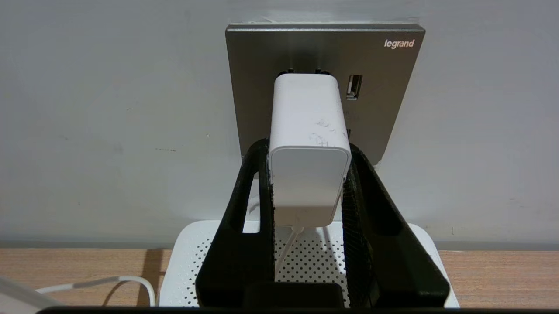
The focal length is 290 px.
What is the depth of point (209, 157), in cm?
18.2
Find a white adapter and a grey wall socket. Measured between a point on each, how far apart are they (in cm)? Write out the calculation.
White adapter: at (309, 156), depth: about 10.5 cm
Grey wall socket: at (369, 50), depth: about 12.4 cm
Offset across the image: about 5.5 cm
Depth offset = 12.4 - 10.5 = 1.9 cm
Total distance = sqrt(offset across the image^2 + depth offset^2) = sqrt(5.5^2 + 1.9^2) = 5.8 cm
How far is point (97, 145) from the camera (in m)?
0.177
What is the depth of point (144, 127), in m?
0.166
